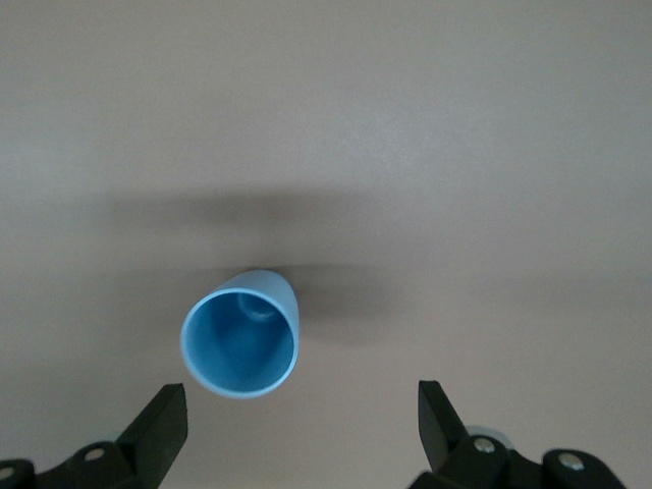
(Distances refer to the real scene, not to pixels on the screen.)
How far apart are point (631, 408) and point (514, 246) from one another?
0.676ft

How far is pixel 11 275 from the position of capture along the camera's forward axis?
0.36 metres

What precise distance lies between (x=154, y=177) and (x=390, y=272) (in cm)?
22.7

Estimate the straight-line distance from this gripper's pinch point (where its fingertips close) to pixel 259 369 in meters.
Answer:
0.14

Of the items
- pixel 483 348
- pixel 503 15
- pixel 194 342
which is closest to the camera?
pixel 194 342

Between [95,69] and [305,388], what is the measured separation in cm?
34.1

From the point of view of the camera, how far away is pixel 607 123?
0.33 metres

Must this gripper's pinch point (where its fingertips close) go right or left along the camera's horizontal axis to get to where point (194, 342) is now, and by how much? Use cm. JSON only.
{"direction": "left", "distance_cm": 8.4}

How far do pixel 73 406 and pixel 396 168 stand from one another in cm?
39.0

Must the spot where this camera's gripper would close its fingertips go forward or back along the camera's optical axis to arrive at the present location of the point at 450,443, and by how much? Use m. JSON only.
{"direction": "back", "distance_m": 0.052}

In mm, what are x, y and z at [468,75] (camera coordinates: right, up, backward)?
(117, 142, -328)

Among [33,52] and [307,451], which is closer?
[33,52]

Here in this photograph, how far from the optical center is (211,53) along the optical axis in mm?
327

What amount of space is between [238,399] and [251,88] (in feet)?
0.95

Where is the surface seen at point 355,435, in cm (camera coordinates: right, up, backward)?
(2.6, -18.9, -39.1)

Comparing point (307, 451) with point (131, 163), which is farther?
point (307, 451)

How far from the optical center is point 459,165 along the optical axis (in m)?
0.34

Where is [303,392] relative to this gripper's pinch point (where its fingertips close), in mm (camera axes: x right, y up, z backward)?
(-14, -83, -220)

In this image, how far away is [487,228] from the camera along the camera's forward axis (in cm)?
35.2

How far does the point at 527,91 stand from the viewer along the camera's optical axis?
0.33 metres

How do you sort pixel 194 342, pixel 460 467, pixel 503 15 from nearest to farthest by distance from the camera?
pixel 460 467, pixel 194 342, pixel 503 15

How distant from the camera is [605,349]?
372 millimetres

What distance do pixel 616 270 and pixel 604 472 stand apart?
0.33 meters

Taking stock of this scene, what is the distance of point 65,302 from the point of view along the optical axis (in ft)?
1.21

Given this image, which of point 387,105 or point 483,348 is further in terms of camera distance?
point 483,348

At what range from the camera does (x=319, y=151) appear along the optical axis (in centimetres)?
34.1

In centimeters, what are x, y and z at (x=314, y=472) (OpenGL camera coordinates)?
(-1.5, -23.1, -40.0)
